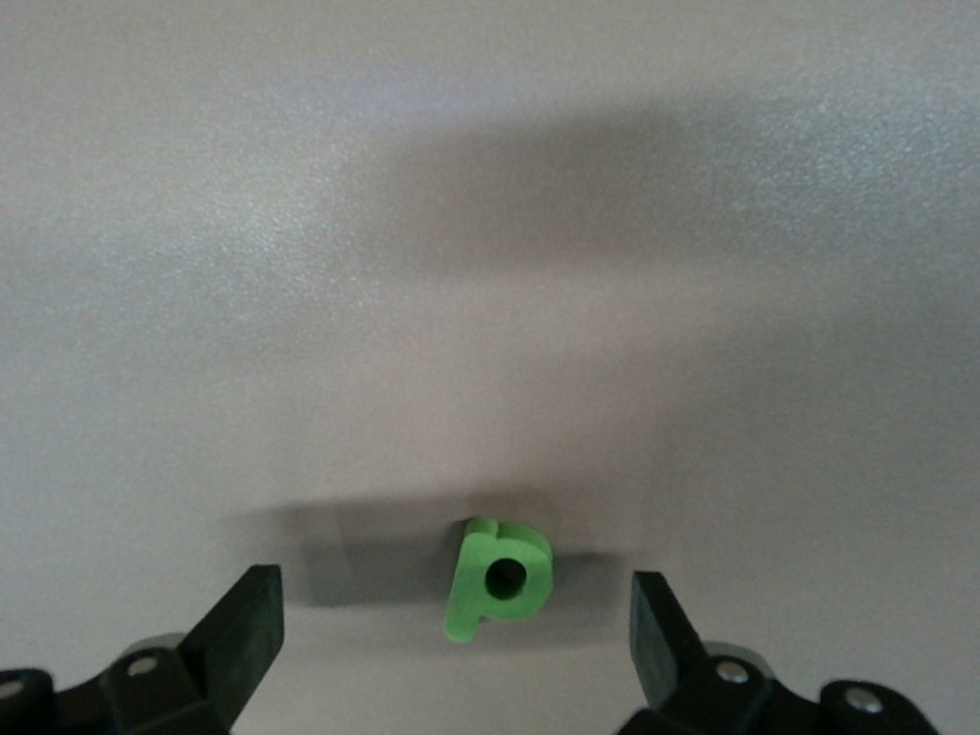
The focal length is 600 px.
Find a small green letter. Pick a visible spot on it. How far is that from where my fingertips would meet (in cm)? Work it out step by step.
Where the fingertips would meet: pixel (457, 598), depth: about 16.4 cm
Small green letter: pixel (501, 582), depth: about 15.3 cm
Ahead = object depth - fingertip depth = 15.3 - 16.4 = -1.1 cm
Right of the fingertips: about 1.2 cm
Down from the fingertips: about -0.8 cm
Distance = sqrt(ahead^2 + right^2 + down^2) = sqrt((-1.1)^2 + 1.2^2 + (-0.8)^2) = 1.8 cm
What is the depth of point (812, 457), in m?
0.144
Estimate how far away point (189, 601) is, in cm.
16.0
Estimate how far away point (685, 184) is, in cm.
12.9
